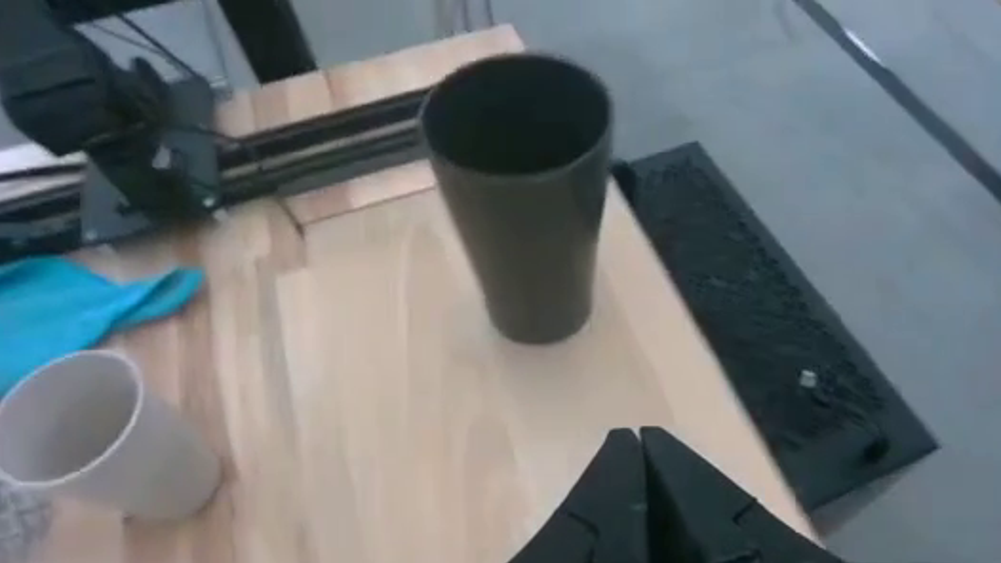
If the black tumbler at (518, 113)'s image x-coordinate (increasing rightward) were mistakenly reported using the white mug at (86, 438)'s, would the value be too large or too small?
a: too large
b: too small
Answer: b
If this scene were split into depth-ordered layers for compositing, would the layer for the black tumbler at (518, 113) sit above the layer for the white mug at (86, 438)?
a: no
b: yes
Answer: b
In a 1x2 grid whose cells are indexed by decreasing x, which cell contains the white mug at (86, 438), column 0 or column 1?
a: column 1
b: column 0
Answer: a
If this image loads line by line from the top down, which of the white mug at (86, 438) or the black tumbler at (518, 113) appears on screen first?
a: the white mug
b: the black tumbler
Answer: b
